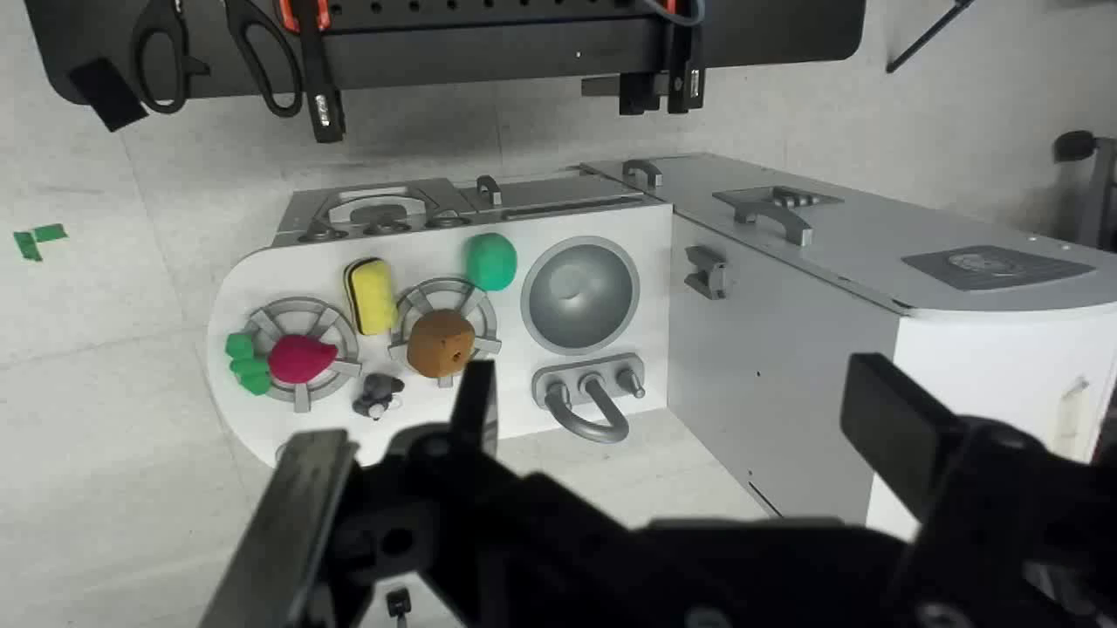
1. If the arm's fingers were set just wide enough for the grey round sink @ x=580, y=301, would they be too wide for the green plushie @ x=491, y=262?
Yes.
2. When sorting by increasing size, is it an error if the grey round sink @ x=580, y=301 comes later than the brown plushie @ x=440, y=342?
No.
